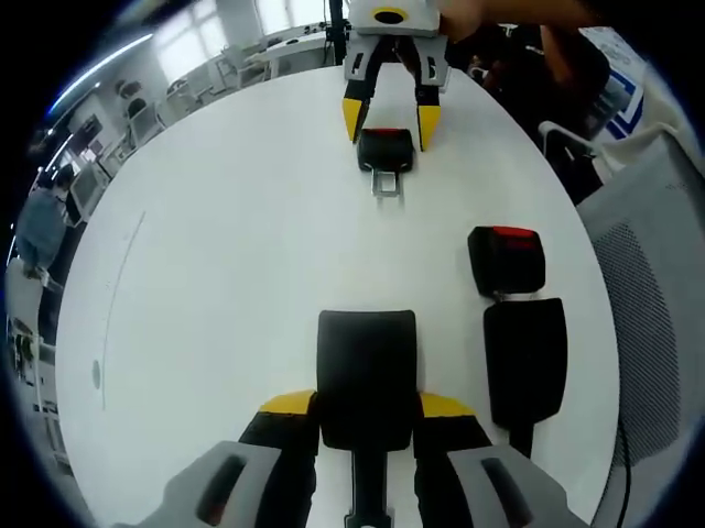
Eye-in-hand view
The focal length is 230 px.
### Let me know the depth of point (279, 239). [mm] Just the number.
172

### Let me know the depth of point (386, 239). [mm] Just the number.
165

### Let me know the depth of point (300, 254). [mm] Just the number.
165

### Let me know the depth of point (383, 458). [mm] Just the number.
83

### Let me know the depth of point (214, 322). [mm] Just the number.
149

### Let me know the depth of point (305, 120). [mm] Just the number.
249

